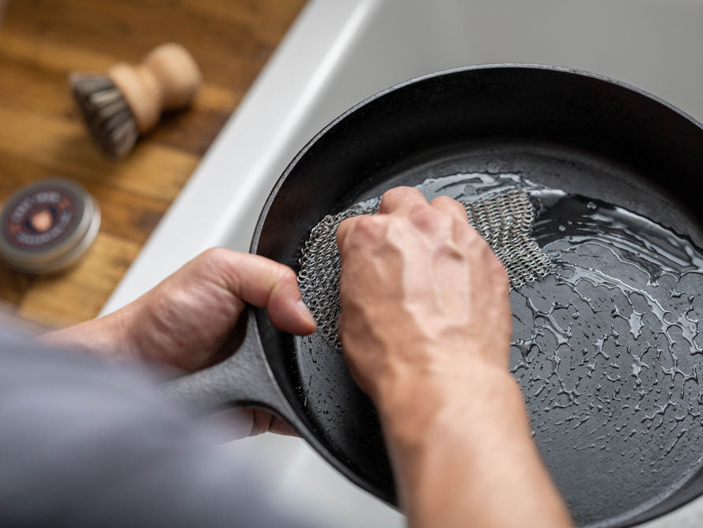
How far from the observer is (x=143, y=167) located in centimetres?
80

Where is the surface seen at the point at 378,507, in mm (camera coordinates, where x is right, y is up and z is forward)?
(27, -242, 693)

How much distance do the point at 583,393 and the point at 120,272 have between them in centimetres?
51

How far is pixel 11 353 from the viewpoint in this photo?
20 centimetres

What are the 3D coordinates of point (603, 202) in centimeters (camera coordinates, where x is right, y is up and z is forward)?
(18, 4, 50)

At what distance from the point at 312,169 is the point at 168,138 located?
39 centimetres

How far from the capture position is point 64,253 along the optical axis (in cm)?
74

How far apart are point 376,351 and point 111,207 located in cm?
52

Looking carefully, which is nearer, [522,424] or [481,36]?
[522,424]

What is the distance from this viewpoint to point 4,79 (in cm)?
87

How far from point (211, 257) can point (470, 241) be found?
6.8 inches

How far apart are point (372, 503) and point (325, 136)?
40cm

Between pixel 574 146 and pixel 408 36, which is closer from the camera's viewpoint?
pixel 574 146

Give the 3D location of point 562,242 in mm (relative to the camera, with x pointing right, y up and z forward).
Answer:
(145, 15, 478)

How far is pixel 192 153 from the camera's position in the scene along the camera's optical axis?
0.80 metres

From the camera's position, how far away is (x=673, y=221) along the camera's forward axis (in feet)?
1.60

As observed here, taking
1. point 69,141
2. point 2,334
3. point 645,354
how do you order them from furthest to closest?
point 69,141
point 645,354
point 2,334

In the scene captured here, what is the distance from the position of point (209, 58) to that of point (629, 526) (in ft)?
2.32

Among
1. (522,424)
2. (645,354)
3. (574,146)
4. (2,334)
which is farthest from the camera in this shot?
(574,146)

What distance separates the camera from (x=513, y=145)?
0.53 meters

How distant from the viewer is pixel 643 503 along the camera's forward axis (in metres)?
0.40

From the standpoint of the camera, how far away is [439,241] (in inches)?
15.5

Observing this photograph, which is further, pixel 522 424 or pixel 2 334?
pixel 522 424
